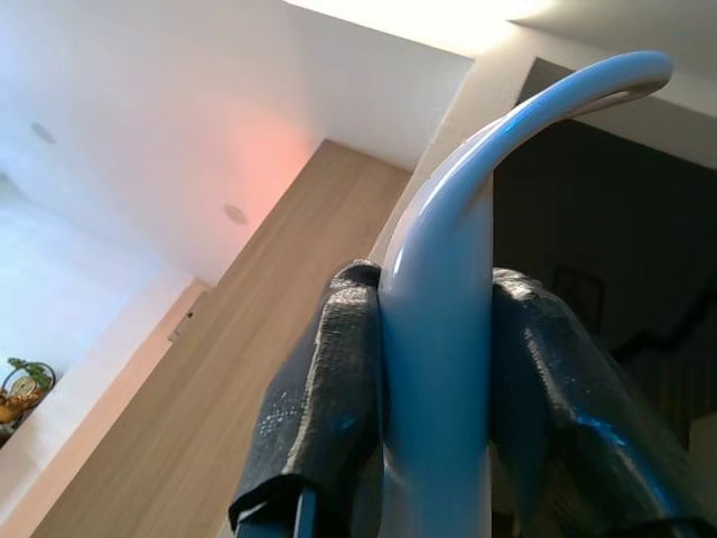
Input: So how far is the spot at [457, 262] from the spot at [428, 237] in centimetres?
Output: 0.7 cm
Input: distance from camera to the spot at [501, 351] in centimetres?
Output: 7.4 cm
Input: How far off is the spot at [457, 262] from whoever took this picture in centimetres?
Output: 7.6 cm
Input: What's the distance to the spot at [416, 235] from the camera position in centimetres?
Output: 7.6 cm
Input: Compute the depth of the spot at [530, 315] in camera coordinates. [centimetres]
Output: 6.8 cm
Input: In this picture, how far from the camera is the spot at [413, 498] in centimetres?
Output: 8.0 cm
Input: Compute the depth of the spot at [421, 352] in camera coordinates. [centimetres]
Output: 7.7 cm
